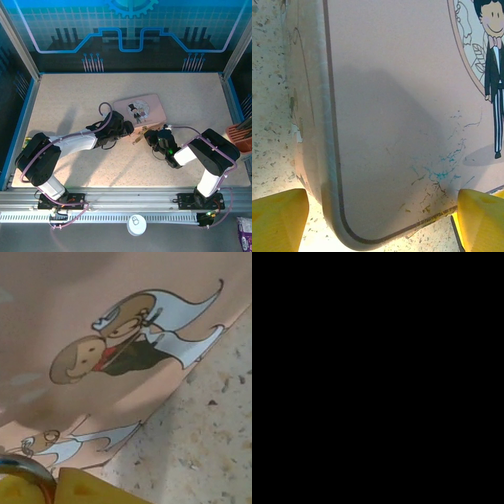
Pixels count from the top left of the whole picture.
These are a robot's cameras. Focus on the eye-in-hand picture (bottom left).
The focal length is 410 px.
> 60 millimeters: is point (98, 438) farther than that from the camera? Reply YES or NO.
YES
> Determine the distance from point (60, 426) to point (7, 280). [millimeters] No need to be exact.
52
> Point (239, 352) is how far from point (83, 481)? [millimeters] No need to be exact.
43
